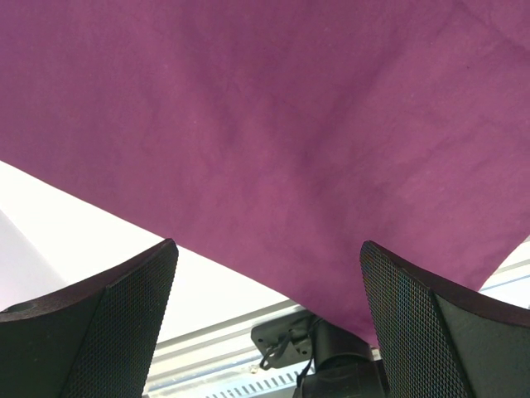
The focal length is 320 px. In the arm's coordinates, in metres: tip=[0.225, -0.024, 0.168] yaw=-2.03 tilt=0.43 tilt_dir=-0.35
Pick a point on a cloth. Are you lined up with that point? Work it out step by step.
Cloth: at (271, 134)
Going straight down, the gripper lands at: (278, 148)
Gap right in the picture ≈ -0.007 m
Gap up in the picture ≈ 0.013 m
Picture right, in the arm's axes = (cos(yaw), sin(yaw)) = (cos(-2.03), sin(-2.03)) = (-0.443, -0.896)
Picture up, in the arm's axes = (-sin(yaw), cos(yaw)) = (0.896, -0.443)
Move = gap right × picture right + gap up × picture up = -0.007 × (-0.443, -0.896) + 0.013 × (0.896, -0.443) = (0.015, 0.001) m
New position = tip + move = (0.225, -0.024) + (0.015, 0.001) = (0.240, -0.023) m
Length of the move = √(0.015² + 0.001²) = 0.015 m
Lined up (within 0.02 m)? 0.015 < 0.02, so yes
